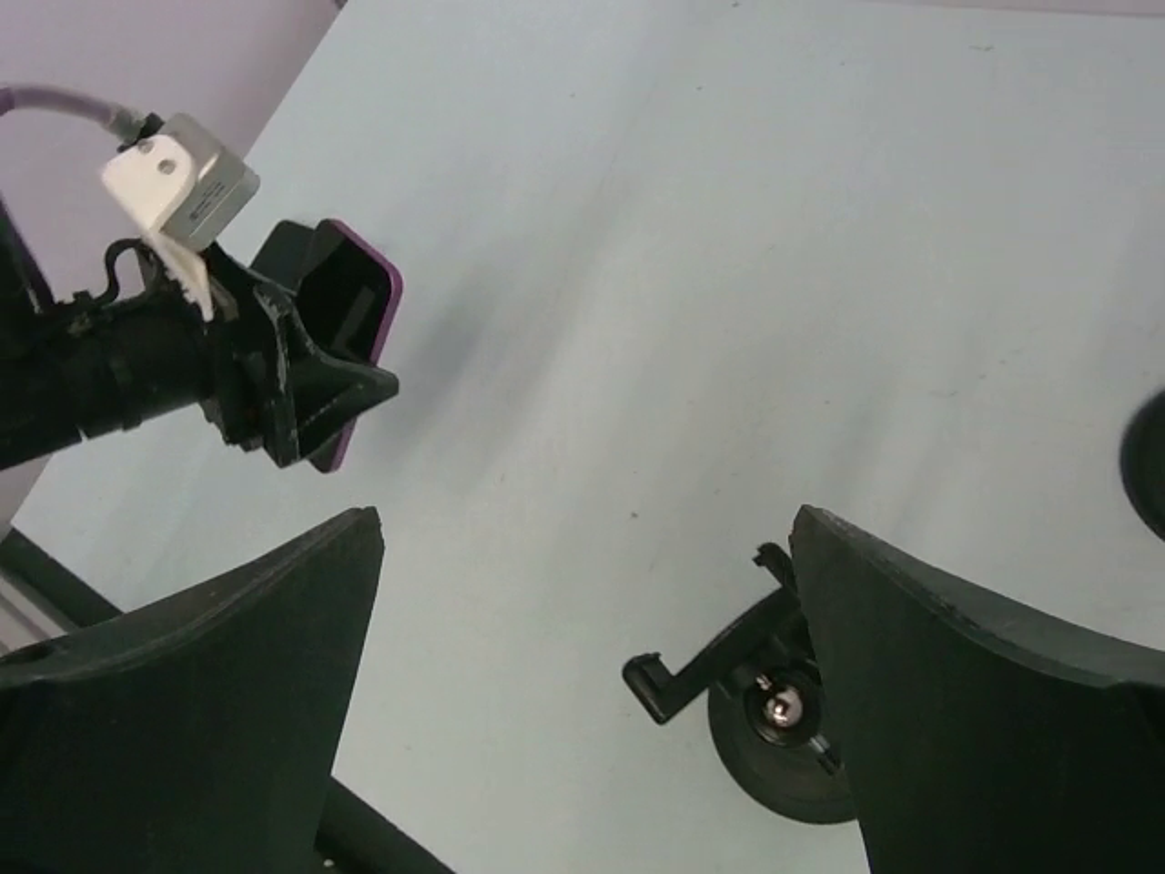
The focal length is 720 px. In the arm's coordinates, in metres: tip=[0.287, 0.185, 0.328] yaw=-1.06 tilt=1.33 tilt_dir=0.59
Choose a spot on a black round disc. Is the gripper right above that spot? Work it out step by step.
Black round disc: pixel (1134, 445)
Spot straight below the gripper: (765, 677)
Offset right in the image: about 0.213 m
Offset up in the image: about 0.111 m
Image right, in the arm's axes = (cos(yaw), sin(yaw)) = (cos(-1.06), sin(-1.06)) = (0.489, -0.872)
Image up, in the arm's axes = (-sin(yaw), cos(yaw)) = (0.872, 0.489)
Move = offset right * image right + offset up * image up = 0.213 * (0.489, -0.872) + 0.111 * (0.872, 0.489) = (0.201, -0.131) m
New position = tip + move = (0.287, 0.185) + (0.201, -0.131) = (0.488, 0.054) m
Distance to move = sqrt(0.201^2 + (-0.131)^2) = 0.240 m
Lined up (within 0.02 m)? 0.240 >= 0.02, so no
